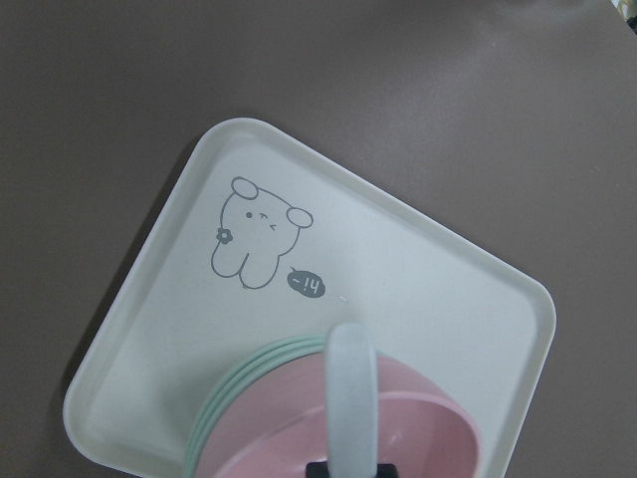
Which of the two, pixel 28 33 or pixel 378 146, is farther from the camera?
pixel 378 146

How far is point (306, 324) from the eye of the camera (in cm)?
30.6

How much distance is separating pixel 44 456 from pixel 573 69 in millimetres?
481

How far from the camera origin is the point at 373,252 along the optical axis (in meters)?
0.326

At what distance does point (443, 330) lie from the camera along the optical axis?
343 mm

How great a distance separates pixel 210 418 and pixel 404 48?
0.928ft

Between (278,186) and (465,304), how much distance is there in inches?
6.60

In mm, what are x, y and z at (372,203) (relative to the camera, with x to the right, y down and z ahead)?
(38, -27, 327)

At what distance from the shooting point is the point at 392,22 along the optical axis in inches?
13.35

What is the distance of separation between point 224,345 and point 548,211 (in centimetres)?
28.2

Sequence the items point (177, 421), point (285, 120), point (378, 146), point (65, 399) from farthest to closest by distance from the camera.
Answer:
point (378, 146) → point (285, 120) → point (177, 421) → point (65, 399)

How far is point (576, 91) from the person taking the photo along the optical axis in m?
0.400

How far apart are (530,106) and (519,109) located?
1.3 centimetres

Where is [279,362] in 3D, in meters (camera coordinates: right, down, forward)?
(-0.024, 0.073, 0.279)

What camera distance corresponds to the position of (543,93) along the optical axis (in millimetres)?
387

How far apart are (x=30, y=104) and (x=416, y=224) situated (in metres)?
0.253

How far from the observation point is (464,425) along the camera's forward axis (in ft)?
0.768

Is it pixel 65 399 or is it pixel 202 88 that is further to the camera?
pixel 202 88

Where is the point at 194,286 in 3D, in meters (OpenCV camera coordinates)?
(-0.076, 0.027, 0.283)

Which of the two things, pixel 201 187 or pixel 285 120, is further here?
pixel 285 120

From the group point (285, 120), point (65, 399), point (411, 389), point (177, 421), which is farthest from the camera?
point (285, 120)

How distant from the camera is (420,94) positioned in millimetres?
346

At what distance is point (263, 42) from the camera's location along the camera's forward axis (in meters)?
0.305
